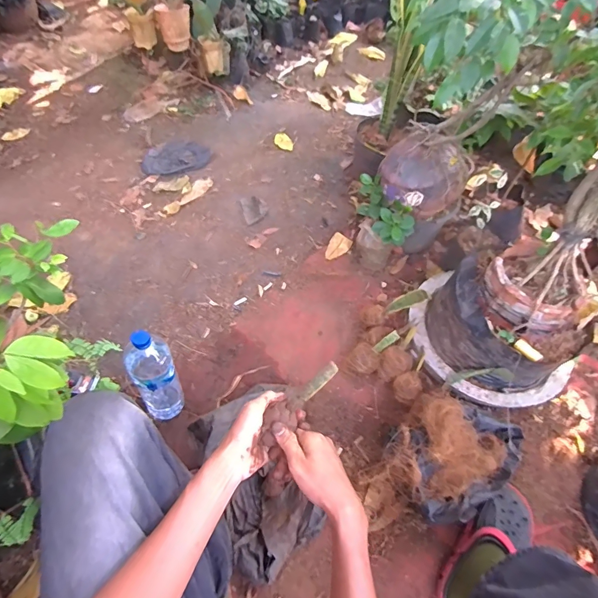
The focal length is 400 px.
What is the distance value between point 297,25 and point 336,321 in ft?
5.180

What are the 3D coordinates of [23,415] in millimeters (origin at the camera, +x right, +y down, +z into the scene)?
(-282, 120, 397)

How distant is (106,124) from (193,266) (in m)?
0.823

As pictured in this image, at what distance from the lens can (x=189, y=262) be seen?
1.144m

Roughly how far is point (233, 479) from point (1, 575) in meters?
0.564

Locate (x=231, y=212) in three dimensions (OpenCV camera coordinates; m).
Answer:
(-0.211, -0.270, 1.245)

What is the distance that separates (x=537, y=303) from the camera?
74.4cm

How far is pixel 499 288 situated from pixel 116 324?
887 mm

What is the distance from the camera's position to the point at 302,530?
2.476ft

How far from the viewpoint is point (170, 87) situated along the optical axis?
5.197 ft

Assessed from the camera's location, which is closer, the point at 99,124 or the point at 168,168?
the point at 168,168

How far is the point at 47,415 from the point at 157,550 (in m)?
0.187

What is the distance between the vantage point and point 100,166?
1.327 metres

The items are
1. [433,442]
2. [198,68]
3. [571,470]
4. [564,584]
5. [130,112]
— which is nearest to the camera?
[564,584]

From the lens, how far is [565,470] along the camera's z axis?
84.9cm

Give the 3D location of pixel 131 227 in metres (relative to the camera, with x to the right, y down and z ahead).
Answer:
(-0.512, -0.217, 1.207)

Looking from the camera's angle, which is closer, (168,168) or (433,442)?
(433,442)

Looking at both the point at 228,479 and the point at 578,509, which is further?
the point at 578,509

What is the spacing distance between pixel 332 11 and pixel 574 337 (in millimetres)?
1898

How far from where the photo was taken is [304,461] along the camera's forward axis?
1.609 feet

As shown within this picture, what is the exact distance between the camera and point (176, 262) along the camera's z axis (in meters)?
1.140

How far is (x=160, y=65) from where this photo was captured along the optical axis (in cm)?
169.9

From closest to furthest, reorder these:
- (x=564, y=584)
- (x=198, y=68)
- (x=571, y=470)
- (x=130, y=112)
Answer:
1. (x=564, y=584)
2. (x=571, y=470)
3. (x=130, y=112)
4. (x=198, y=68)
